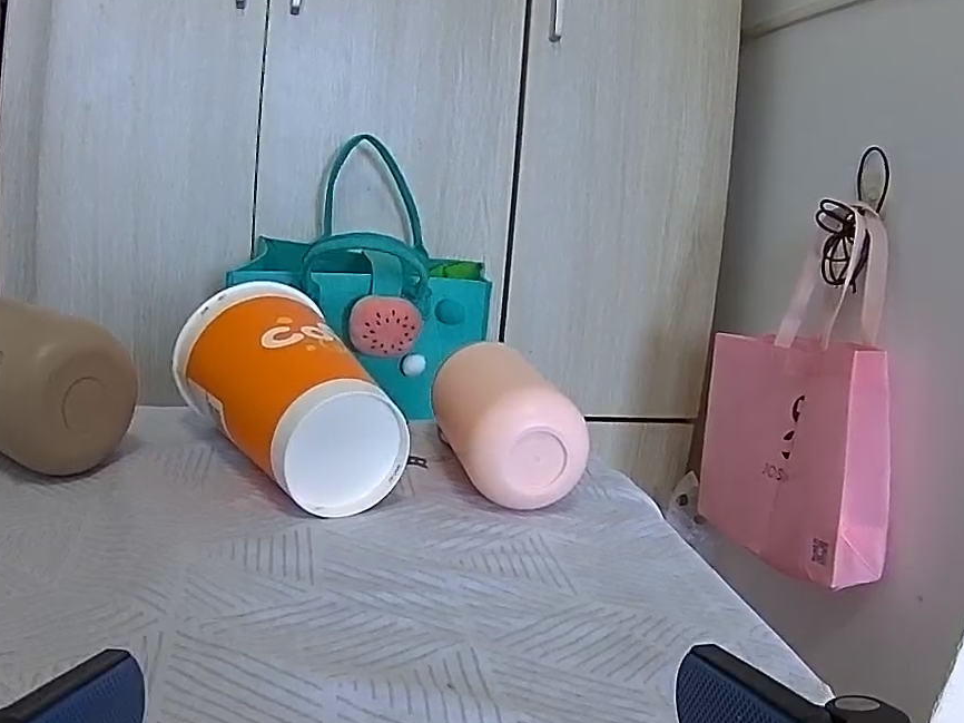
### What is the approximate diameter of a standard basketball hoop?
A standard basketball hoop is approximately 46 centimetres, or 18 inches, in diameter.

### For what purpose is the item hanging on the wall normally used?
It is normally used for carrying goods such as purchases or gifts.

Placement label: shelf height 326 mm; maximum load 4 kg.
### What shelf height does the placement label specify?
The label specifies a shelf height of 326 mm.

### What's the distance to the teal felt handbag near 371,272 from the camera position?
around 925 mm

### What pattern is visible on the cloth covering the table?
The cloth bears groups of short parallel lines set at differing angles.

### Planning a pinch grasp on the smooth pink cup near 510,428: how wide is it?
around 56 mm

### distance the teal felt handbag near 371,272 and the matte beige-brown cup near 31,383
around 632 mm

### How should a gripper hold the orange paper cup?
Gently, without crushing its sides.

